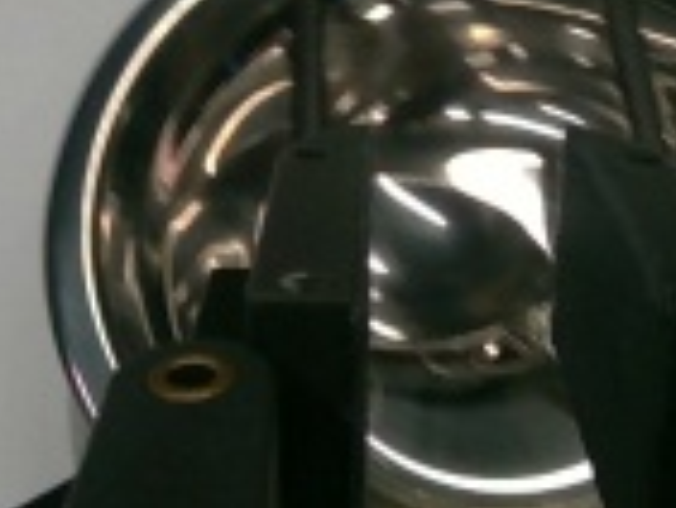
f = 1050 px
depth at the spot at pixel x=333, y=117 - 199 millimeters.
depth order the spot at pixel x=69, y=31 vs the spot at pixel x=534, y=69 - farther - The spot at pixel x=69, y=31.
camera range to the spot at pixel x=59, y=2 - 248 millimeters.
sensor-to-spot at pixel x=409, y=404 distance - 185 millimeters.
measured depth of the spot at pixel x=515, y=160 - 198 millimeters.
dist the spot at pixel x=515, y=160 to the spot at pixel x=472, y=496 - 63 millimeters.
